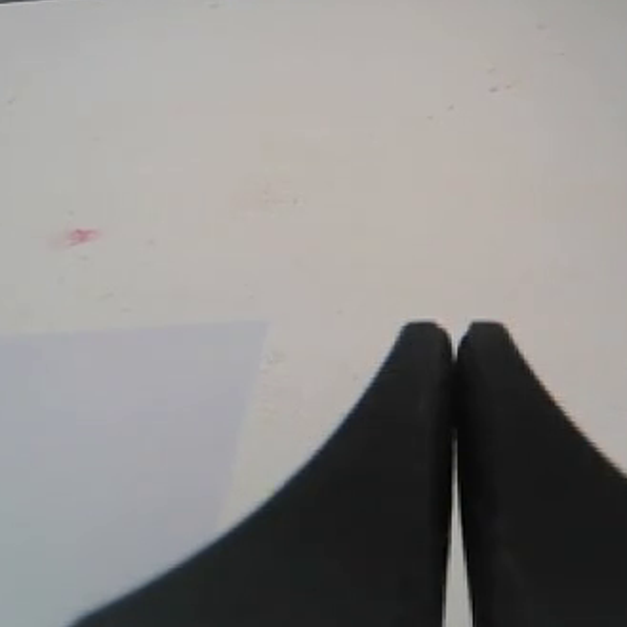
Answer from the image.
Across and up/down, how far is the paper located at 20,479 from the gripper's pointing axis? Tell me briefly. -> You'd move 5.7 inches left and 5.4 inches down.
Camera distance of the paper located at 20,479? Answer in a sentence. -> The distance between the lens and the paper located at 20,479 is 12.9 inches.
